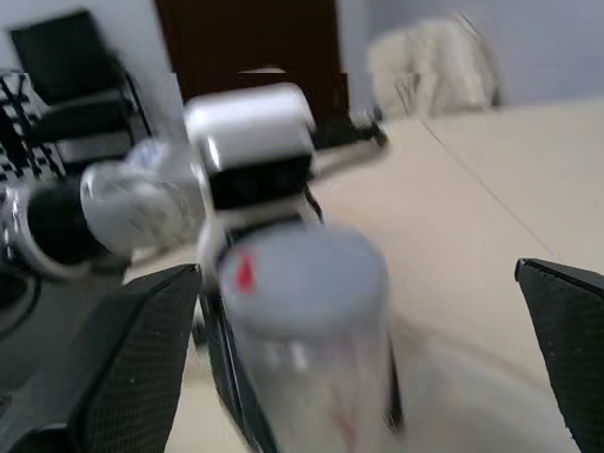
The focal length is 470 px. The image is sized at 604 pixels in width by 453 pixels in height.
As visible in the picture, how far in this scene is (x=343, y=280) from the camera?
121 mm

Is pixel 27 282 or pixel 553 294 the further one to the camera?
pixel 27 282

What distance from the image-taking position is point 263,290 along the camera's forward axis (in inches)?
4.77

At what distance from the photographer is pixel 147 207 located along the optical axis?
10.50 inches

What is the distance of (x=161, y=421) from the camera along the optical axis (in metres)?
0.08

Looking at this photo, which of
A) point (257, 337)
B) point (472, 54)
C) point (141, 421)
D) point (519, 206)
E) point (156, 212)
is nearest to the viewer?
point (141, 421)

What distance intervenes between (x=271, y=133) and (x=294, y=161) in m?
0.01

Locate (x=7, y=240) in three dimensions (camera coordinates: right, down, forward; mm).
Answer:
(-173, 8, 279)

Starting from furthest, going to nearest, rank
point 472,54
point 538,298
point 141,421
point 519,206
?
point 472,54
point 519,206
point 538,298
point 141,421

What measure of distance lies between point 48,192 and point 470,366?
11.54 inches

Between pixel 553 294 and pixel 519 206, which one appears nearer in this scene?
pixel 553 294

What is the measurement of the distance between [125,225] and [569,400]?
0.804 feet

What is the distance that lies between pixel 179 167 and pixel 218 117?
0.11m

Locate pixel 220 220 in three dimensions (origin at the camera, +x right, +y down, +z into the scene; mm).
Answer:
(-34, -2, 197)

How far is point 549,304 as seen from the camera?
0.09 m

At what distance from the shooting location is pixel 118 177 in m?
0.27

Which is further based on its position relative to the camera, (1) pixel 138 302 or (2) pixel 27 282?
(2) pixel 27 282

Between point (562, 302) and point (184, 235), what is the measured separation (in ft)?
0.79

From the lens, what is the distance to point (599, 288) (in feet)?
0.24

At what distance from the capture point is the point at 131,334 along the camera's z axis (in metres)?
0.07

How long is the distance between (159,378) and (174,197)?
0.20m

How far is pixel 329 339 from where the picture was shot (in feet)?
0.37

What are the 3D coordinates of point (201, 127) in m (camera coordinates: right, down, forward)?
(-0.034, -0.034, 0.161)
